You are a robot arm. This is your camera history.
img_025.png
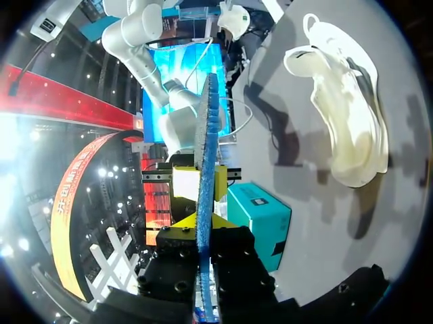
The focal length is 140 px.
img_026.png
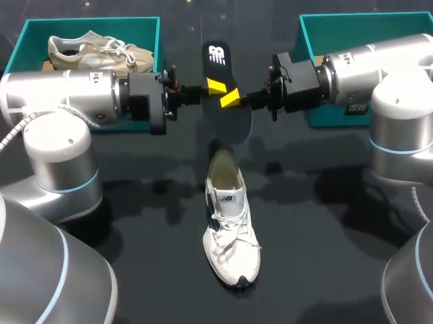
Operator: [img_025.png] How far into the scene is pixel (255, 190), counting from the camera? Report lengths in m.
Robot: 0.60 m
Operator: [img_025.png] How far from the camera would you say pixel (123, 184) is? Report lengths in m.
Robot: 5.26 m
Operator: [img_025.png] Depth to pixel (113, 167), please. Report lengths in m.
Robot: 4.71 m
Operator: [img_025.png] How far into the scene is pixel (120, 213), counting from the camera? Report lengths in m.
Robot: 4.81 m
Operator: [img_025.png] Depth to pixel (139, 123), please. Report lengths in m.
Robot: 5.63 m
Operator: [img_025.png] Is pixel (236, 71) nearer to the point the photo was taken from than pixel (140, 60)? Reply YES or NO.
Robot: NO
